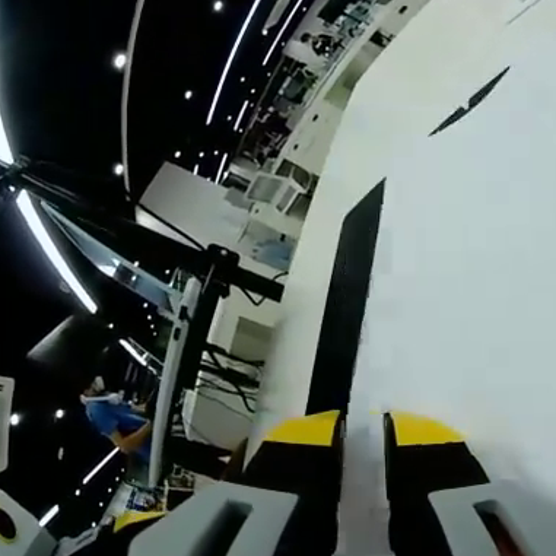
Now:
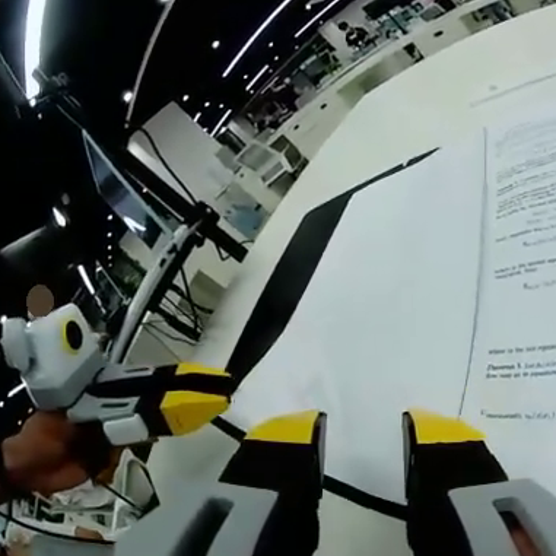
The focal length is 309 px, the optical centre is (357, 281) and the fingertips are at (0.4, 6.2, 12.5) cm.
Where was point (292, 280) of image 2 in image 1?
[351, 293]
